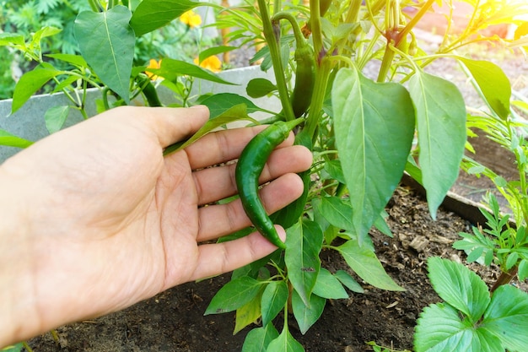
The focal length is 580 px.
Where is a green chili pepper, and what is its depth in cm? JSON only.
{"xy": [255, 170], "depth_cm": 42.9}
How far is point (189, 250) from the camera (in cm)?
46.9
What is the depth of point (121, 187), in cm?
42.3
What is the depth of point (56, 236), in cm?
40.2
